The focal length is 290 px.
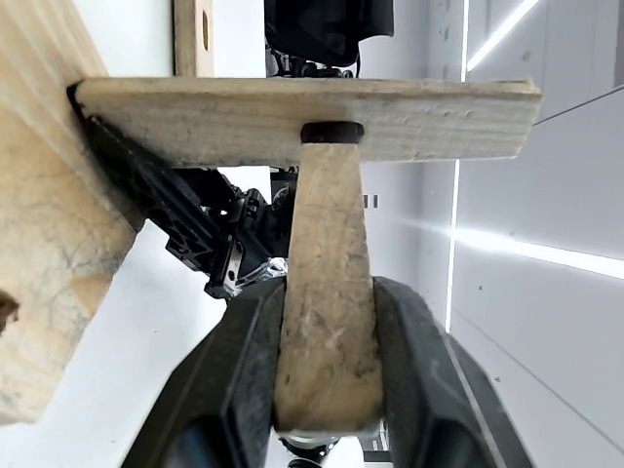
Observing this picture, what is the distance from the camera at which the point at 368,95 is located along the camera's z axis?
0.382 ft

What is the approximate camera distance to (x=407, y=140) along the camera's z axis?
137 millimetres

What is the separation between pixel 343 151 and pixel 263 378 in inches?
3.49

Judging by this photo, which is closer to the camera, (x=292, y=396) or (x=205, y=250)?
(x=292, y=396)

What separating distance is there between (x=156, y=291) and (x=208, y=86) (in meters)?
0.175

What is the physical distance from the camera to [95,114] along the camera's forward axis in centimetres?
11.3

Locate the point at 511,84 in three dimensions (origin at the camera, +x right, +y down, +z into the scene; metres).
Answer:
(0.076, -0.069, 0.119)

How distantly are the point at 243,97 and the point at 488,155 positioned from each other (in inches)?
4.72

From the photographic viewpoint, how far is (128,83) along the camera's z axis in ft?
0.356

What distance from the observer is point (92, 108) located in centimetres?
11.1

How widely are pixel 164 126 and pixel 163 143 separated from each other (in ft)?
0.038

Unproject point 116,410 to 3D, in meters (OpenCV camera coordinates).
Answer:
(-0.132, 0.100, 0.191)

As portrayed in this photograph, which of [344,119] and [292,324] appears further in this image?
[344,119]

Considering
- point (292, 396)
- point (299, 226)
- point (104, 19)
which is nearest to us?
point (292, 396)

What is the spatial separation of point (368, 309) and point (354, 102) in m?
0.083

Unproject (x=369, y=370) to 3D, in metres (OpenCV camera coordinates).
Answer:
(0.013, 0.030, 0.078)

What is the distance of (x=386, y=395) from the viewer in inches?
2.91

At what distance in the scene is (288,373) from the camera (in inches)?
3.00

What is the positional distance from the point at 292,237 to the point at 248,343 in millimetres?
45

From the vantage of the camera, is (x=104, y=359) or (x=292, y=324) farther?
(x=104, y=359)

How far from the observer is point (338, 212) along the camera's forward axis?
0.346 feet

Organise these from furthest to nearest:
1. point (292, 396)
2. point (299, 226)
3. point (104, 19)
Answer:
point (104, 19), point (299, 226), point (292, 396)

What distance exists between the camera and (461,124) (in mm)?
130
